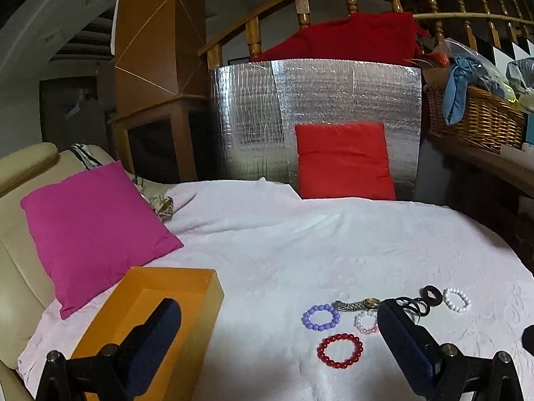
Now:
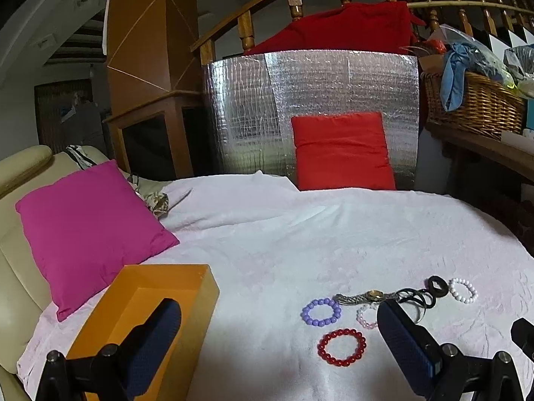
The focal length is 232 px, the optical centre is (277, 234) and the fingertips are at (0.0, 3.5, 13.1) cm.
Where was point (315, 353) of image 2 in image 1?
[315, 355]
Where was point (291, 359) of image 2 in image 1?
[292, 360]
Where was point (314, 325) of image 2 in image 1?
[314, 329]
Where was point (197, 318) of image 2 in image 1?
[203, 321]
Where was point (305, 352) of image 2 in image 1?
[305, 355]
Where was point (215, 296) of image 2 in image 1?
[220, 300]
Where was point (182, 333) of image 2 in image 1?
[188, 335]
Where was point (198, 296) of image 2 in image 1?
[204, 299]
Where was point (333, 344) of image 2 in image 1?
[332, 347]
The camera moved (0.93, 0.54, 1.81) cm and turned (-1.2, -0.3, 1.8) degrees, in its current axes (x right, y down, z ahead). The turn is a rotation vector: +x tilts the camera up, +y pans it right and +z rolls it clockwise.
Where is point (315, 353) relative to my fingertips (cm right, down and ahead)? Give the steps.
Match in image 1: (315, 355)
Lens distortion: too large to triangulate
Depth by eye: about 27.7 cm
Right of the camera: about 5.2 cm
Down from the camera: about 15.9 cm
From the fingertips = (right, down, depth) - fingertips = (5.2, 15.9, 27.7) - (0.0, 3.5, 13.1) = (5.2, 12.4, 14.6) cm
Between the fingers? no
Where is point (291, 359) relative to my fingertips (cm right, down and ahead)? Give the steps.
Match in image 1: (292, 360)
Lens distortion: too large to triangulate
Depth by eye: about 27.4 cm
Right of the camera: about 1.9 cm
Down from the camera: about 16.5 cm
From the fingertips = (right, down, depth) - fingertips = (1.9, 16.5, 27.4) - (0.0, 3.5, 13.1) = (1.9, 13.0, 14.3) cm
Between the fingers? no
